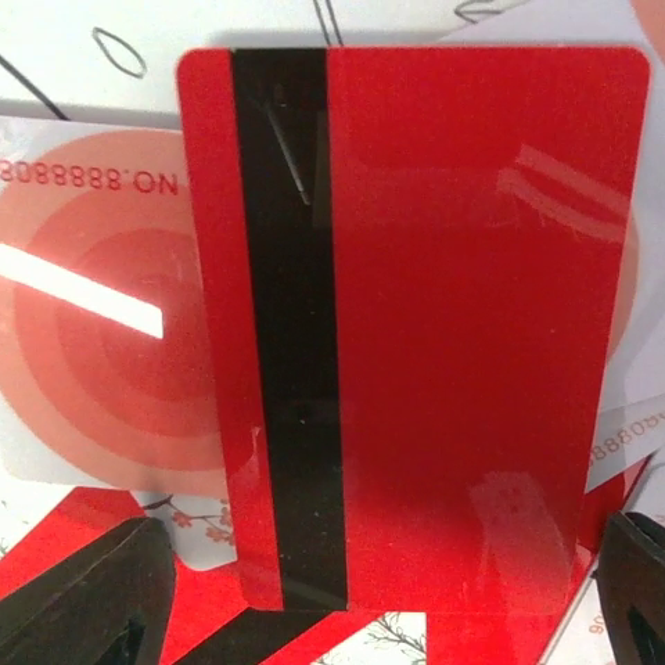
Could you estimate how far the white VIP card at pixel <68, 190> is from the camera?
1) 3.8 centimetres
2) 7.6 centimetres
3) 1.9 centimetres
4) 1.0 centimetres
2
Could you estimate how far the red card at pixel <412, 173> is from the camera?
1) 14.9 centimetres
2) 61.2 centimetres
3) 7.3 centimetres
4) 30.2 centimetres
3
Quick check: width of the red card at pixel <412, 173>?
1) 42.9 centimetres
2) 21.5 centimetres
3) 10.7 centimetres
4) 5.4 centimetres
4
